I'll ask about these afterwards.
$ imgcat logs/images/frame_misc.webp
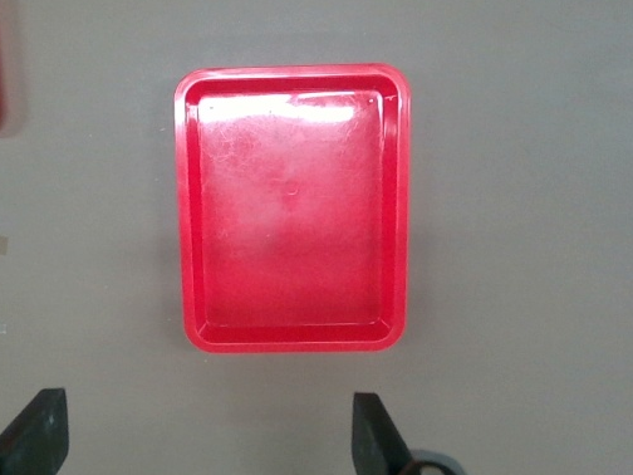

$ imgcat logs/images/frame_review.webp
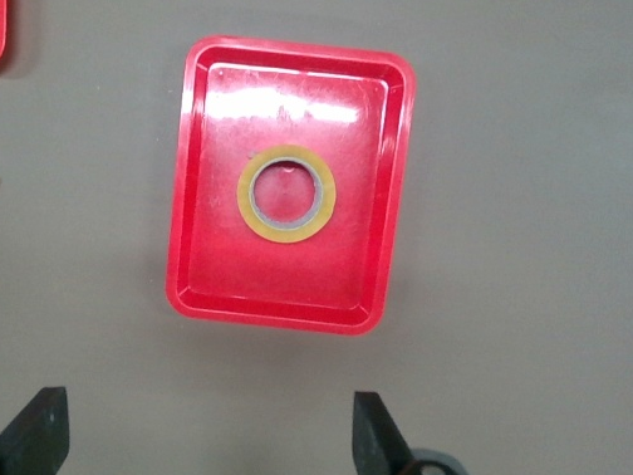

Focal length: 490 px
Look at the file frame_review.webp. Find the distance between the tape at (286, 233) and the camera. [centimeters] 56.3 cm.
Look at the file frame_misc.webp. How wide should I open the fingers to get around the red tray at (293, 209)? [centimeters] 26.4 cm.
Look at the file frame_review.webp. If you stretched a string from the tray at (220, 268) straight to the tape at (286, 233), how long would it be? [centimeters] 10.4 cm.
